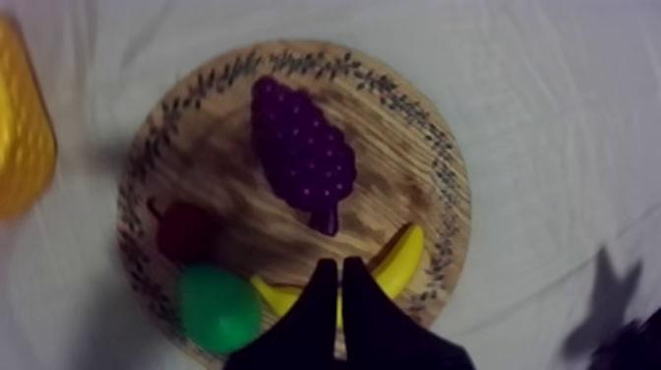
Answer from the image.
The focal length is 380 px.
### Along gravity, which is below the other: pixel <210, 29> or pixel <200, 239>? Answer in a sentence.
Pixel <210, 29> is lower.

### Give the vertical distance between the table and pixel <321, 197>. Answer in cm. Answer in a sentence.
Its height is 4.8 cm.

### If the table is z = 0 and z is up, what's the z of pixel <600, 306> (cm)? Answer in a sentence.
Its height is 0.0 cm.

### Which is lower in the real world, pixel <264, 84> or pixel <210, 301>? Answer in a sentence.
Pixel <264, 84> is lower.

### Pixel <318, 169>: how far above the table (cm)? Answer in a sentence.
It's 5.1 cm up.

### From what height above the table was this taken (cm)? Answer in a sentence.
It's 33.6 cm up.

